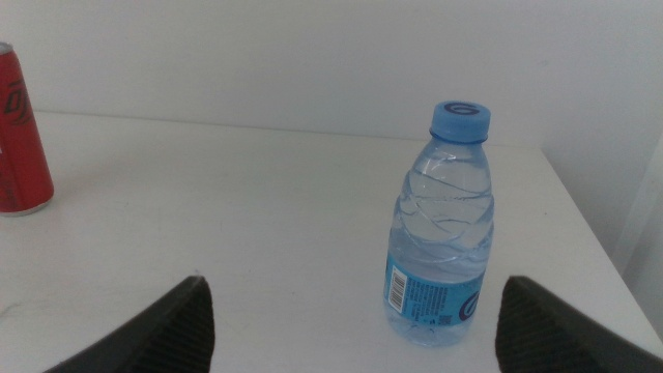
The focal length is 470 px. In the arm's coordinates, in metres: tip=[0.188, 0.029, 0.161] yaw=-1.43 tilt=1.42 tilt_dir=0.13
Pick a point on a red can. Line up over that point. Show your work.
Red can: at (26, 182)
Going straight down, the gripper lands: below the image
Gap right in the image ≈ -0.274 m
Gap up in the image ≈ 0.283 m
Image right, in the arm's axes = (cos(yaw), sin(yaw)) = (cos(-1.43), sin(-1.43)) = (0.140, -0.990)
Image up, in the arm's axes = (-sin(yaw), cos(yaw)) = (0.990, 0.140)
Move = gap right × image right + gap up × image up = -0.274 × (0.140, -0.990) + 0.283 × (0.990, 0.140) = (0.242, 0.311) m
Target = tip + move = (0.188, 0.029) + (0.242, 0.311) = (0.430, 0.340) m
Distance to move = √(0.242² + 0.311²) = 0.394 m
Already lined up (within 0.02 m)? 0.394 ≥ 0.02, so no
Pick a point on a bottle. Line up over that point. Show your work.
Bottle: at (440, 234)
Going straight down, the gripper lands: below the image
Gap right in the image ≈ 0.060 m
Gap up in the image ≈ 0.134 m
Image right, in the arm's axes = (cos(yaw), sin(yaw)) = (cos(-1.43), sin(-1.43)) = (0.140, -0.990)
Image up, in the arm's axes = (-sin(yaw), cos(yaw)) = (0.990, 0.140)
Move = gap right × image right + gap up × image up = 0.060 × (0.140, -0.990) + 0.134 × (0.990, 0.140) = (0.141, -0.041) m
Target = tip + move = (0.188, 0.029) + (0.141, -0.041) = (0.329, -0.012) m
Distance to move = √(0.141² + (-0.041)²) = 0.147 m
Already lined up (within 0.02 m)? 0.147 ≥ 0.02, so no
